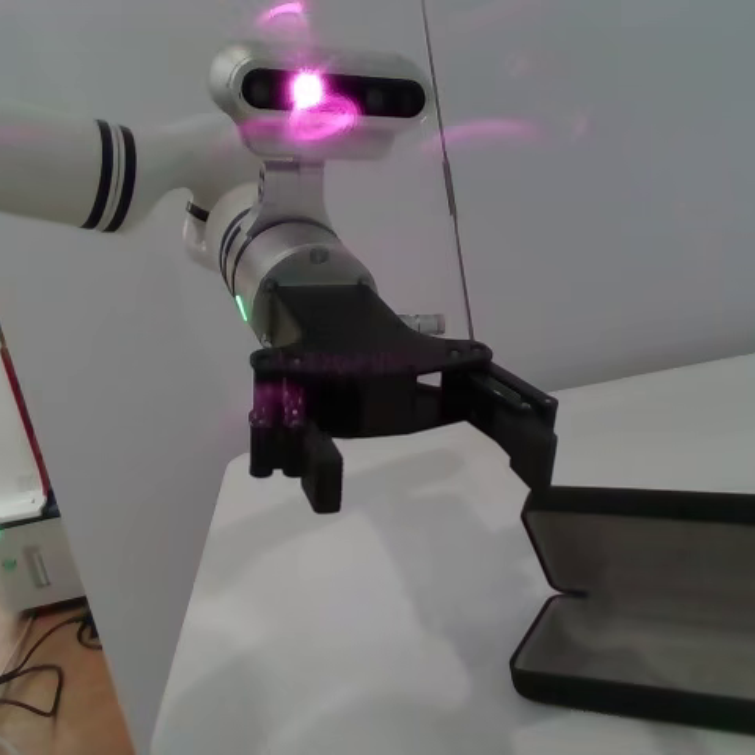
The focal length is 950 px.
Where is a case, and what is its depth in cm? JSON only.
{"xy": [708, 609], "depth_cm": 44.9}
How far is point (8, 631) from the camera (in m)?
1.966
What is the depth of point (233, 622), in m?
0.529
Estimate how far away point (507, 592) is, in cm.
51.6
